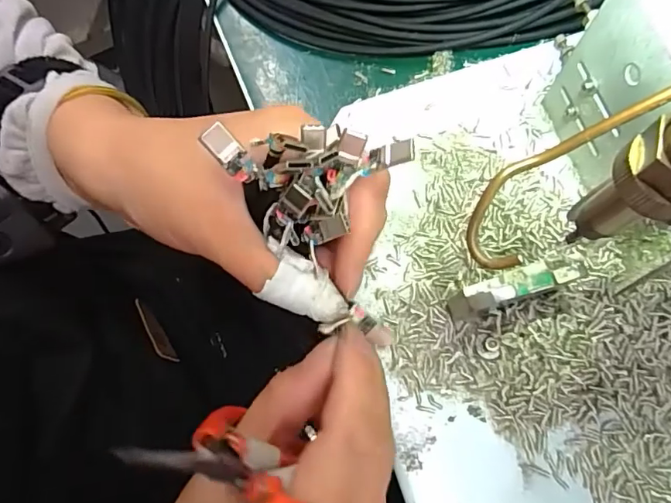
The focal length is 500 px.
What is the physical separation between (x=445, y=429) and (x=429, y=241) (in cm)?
8.6

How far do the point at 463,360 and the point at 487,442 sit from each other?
0.036m

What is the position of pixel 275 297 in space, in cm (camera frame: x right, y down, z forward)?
(-2.1, 1.6, 17.3)

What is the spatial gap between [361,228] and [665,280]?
0.157 m

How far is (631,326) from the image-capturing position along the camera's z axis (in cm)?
22.2

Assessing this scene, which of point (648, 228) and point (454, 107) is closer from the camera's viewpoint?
point (648, 228)

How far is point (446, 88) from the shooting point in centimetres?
26.4

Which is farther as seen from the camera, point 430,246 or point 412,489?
point 430,246

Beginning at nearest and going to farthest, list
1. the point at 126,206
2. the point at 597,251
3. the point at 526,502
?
the point at 126,206, the point at 526,502, the point at 597,251

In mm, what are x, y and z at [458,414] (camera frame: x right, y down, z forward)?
(55, 73, 221)

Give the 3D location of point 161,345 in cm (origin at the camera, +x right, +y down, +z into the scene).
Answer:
(-12.6, 6.8, 36.5)

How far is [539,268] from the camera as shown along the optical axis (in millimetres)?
195

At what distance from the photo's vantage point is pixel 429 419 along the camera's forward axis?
22.1 cm

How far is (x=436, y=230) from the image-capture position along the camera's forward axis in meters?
0.243

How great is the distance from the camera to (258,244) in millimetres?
169

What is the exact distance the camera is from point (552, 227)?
0.237 meters

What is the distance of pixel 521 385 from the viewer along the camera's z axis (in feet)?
0.715

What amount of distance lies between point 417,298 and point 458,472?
7.8 cm

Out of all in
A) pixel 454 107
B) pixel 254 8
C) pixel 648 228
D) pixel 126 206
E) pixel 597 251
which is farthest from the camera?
pixel 254 8

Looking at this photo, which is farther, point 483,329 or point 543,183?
point 543,183

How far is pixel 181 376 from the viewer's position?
35.5cm

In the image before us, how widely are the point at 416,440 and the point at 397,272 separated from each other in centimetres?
7.6
